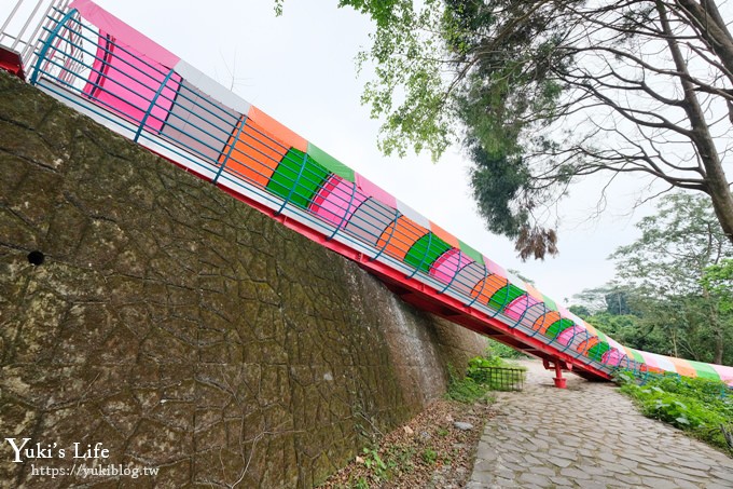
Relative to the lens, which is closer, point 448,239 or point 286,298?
point 286,298

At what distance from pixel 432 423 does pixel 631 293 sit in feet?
86.9

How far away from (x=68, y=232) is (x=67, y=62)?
253cm

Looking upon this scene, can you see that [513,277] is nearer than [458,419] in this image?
No

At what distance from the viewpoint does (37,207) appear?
189 cm

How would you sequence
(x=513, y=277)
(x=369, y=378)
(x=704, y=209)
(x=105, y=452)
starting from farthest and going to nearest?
(x=704, y=209) → (x=513, y=277) → (x=369, y=378) → (x=105, y=452)

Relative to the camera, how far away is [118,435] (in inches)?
74.2

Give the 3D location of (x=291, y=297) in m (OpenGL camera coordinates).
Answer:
(-0.91, -0.64, -3.65)

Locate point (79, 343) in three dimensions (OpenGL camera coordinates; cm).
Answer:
(-177, -61, -185)

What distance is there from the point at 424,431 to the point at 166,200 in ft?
16.5

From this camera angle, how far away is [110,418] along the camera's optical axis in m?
1.88

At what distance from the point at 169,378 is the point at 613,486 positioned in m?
5.01

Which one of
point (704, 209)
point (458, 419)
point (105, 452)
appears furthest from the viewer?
point (704, 209)

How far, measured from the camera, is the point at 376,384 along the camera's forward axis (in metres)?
4.68

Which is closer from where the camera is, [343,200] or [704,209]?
[343,200]

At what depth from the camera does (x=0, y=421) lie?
4.93 feet

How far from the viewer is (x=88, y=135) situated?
7.40 feet

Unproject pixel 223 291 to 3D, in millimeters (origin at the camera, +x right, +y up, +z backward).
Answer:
(-1345, -447, -2832)

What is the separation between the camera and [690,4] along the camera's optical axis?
4234mm

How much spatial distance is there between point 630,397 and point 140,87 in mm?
13517

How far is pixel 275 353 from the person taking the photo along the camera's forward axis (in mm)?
3135

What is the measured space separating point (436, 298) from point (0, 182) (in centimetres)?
636

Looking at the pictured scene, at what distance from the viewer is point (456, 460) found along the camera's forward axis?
14.2 ft
